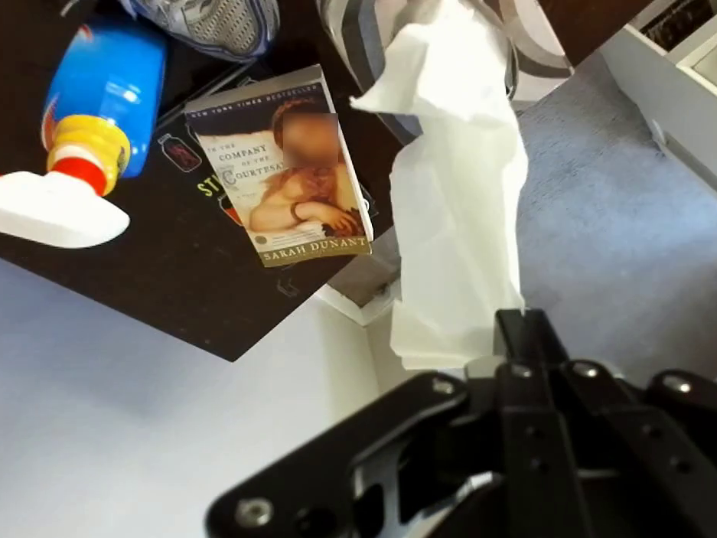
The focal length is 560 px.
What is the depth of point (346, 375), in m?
1.57
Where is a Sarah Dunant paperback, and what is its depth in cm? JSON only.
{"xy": [281, 184], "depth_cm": 58.3}
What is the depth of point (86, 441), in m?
0.85
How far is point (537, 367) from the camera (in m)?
0.13
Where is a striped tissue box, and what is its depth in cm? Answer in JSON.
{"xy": [542, 57], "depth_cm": 33.8}
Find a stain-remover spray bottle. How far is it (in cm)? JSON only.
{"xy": [122, 88], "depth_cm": 43.1}
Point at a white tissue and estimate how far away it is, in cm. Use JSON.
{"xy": [457, 223], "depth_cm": 18.7}
